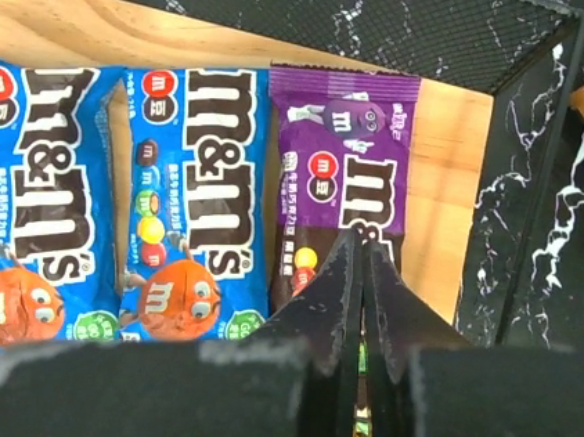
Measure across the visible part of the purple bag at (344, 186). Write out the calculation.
True span ≈ 5.2 cm
Opposite edges: (279, 188), (408, 185)
Span in the image = √((408 − 279)² + (188 − 185)²) = 129 px
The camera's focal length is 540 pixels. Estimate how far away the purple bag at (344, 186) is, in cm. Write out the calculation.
Depth = focal length × true span / span in the image = 540 × 5.2 / 129 = 21.8 cm
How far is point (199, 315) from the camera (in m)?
0.20
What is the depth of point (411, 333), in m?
0.08
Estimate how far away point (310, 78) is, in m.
0.22
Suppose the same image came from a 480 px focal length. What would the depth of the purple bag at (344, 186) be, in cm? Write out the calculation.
Depth = focal length × true span / span in the image = 480 × 5.2 / 129 = 19.3 cm
